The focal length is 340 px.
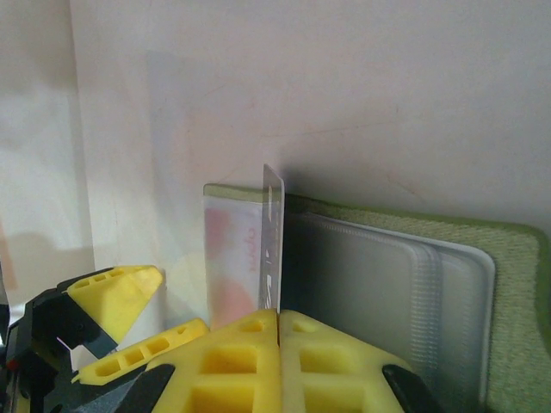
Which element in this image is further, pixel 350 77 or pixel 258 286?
pixel 258 286

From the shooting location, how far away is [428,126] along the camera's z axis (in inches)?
3.38

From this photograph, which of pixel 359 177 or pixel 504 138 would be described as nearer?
pixel 504 138

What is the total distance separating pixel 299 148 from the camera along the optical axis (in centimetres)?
12.6

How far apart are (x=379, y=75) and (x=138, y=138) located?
0.814 ft

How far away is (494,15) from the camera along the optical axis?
0.072m

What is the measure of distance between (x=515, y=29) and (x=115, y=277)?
26.0 centimetres

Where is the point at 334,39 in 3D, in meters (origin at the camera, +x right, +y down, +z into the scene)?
(0.019, -0.054, 0.108)

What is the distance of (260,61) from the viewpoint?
14.0 centimetres

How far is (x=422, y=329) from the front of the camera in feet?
0.301

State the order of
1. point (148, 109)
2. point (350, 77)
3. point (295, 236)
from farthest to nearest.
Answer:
1. point (148, 109)
2. point (295, 236)
3. point (350, 77)

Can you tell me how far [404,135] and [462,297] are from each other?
0.044 meters

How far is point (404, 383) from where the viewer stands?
0.058 m

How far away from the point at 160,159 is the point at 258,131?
0.427 ft

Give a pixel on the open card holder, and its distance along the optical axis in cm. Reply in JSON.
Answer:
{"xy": [508, 267], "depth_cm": 7.4}

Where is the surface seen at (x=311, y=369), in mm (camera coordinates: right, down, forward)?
(8, 35, 73)

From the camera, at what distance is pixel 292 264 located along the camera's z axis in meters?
0.132

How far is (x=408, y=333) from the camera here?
0.095 metres
